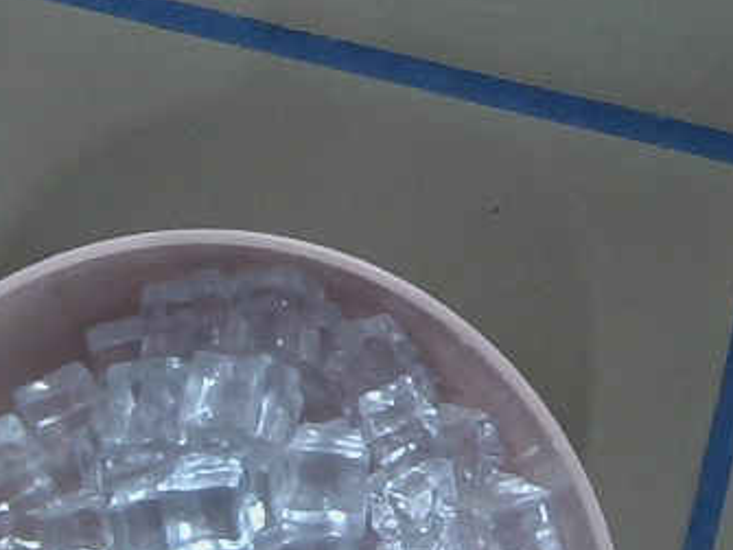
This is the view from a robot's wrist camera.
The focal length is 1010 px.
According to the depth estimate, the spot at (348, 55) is 33.6 cm from the camera.
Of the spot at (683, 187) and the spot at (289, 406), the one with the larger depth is the spot at (683, 187).
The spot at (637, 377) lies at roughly 33.7 cm from the camera.
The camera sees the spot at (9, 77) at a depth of 34.1 cm.
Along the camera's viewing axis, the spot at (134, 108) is 34.0 cm out.
